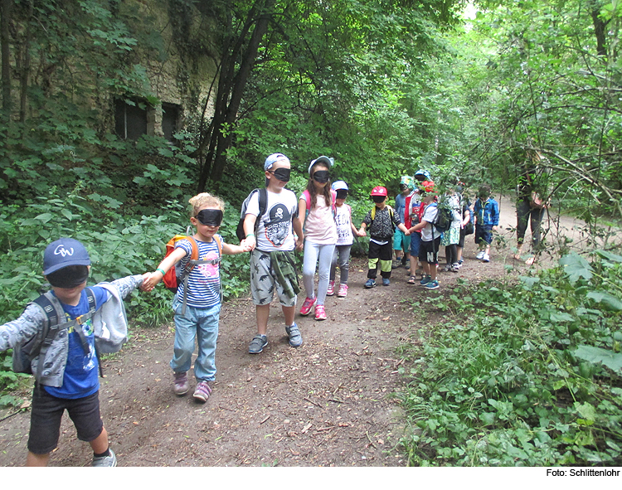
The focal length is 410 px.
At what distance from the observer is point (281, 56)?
9.02m

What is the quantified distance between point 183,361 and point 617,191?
4.22 meters

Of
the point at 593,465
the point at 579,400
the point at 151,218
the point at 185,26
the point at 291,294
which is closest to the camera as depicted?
the point at 593,465

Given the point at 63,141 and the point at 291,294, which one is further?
the point at 63,141

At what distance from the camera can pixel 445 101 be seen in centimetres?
1367

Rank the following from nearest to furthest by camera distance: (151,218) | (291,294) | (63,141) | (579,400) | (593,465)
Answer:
1. (593,465)
2. (579,400)
3. (291,294)
4. (151,218)
5. (63,141)

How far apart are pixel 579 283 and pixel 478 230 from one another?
19.3 feet

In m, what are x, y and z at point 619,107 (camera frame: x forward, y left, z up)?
(3.99, -3.00, 1.34)

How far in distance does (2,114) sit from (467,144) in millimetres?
7079

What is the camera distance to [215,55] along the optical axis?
11.8m

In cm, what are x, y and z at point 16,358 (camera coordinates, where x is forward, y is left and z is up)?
(223, 161, -62)

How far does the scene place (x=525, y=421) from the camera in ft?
8.95

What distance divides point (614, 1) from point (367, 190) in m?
5.53

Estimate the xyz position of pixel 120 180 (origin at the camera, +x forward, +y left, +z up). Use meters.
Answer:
(9.02, 4.20, 1.43)

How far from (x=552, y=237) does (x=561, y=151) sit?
103cm

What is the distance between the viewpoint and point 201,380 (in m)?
3.49

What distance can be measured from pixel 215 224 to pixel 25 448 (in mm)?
2120

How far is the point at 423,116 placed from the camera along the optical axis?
47.0ft

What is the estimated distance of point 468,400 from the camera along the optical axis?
298 centimetres

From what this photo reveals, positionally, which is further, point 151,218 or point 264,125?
point 264,125

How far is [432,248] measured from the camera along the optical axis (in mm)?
6582

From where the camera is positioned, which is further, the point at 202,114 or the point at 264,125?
the point at 202,114

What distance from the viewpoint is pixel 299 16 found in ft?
27.5
